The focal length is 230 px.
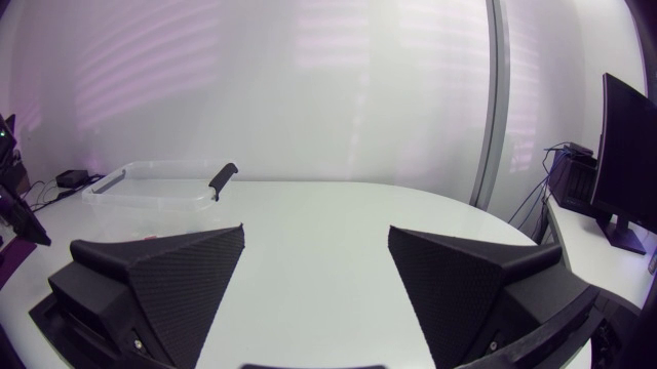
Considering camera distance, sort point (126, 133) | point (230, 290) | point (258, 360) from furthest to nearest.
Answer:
point (126, 133) → point (230, 290) → point (258, 360)

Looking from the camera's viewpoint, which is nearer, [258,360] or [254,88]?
[258,360]

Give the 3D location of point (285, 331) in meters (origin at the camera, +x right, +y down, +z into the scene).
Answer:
(-0.047, 0.225, 0.273)

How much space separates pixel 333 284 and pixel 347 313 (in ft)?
0.220

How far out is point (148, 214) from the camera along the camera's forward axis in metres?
0.272

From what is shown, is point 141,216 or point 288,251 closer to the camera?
point 141,216

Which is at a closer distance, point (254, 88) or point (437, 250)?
point (437, 250)

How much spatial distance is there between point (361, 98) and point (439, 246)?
2.413 ft

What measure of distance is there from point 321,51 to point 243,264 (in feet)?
2.132

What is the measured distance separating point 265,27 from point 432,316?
2.674 ft

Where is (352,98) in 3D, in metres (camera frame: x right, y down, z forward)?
(0.110, -0.244, 0.740)

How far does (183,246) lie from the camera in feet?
0.188

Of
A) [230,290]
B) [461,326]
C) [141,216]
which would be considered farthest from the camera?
[230,290]

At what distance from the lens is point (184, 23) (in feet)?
2.004

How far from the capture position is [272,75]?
70.3 centimetres

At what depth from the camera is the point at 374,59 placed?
69.6 cm

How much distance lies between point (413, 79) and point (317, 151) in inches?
16.65

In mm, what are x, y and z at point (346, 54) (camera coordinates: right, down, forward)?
(89, -384, 689)

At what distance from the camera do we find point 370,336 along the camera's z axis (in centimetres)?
26.3

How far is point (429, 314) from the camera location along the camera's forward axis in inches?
2.55

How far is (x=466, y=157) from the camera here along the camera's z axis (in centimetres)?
82.6

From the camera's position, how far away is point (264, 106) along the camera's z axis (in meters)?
0.736

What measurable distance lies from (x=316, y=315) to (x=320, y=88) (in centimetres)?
64.4
